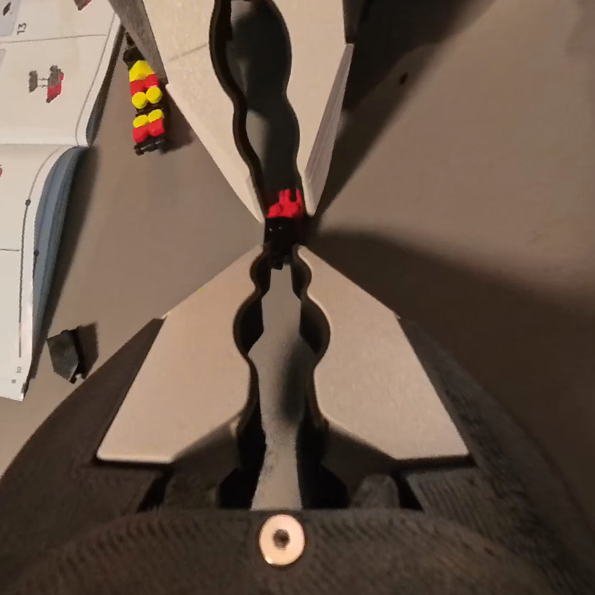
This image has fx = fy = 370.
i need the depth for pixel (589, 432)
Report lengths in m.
Roughly 0.132 metres
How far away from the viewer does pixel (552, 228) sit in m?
Roughly 0.146 metres
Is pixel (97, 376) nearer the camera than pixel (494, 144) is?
Yes
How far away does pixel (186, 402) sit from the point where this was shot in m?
Roughly 0.074 metres
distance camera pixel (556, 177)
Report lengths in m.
Roughly 0.149 metres
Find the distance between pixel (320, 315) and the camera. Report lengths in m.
Roughly 0.100 metres
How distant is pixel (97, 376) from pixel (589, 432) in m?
Roughly 0.155 metres
